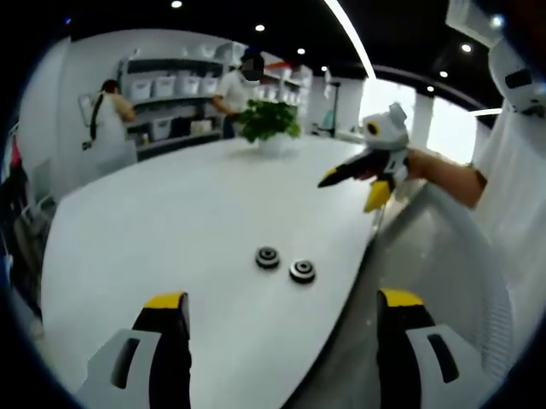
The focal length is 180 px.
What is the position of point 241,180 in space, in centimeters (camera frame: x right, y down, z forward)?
(-13.2, -10.1, 62.2)

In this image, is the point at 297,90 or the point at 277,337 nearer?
the point at 277,337

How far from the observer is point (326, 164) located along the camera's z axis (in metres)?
0.87

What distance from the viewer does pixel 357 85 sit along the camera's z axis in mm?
3926

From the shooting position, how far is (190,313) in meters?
0.20

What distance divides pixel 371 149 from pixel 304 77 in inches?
182.28

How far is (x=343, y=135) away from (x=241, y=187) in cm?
313.1

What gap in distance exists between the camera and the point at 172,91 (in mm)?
1575

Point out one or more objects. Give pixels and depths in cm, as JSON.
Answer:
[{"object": "potted plant", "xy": [268, 118], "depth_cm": 81.0}]

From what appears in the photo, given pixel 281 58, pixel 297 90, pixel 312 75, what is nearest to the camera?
pixel 281 58

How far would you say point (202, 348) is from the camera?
0.531 feet

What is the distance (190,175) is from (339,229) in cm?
57.5

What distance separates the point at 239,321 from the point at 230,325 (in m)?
0.01

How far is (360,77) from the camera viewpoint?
3.77 metres

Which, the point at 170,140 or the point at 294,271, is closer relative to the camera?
the point at 294,271

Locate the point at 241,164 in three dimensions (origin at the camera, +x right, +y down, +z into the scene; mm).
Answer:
(-163, -196, 777)

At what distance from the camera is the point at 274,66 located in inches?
117.88

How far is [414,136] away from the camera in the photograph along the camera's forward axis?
3.60 meters
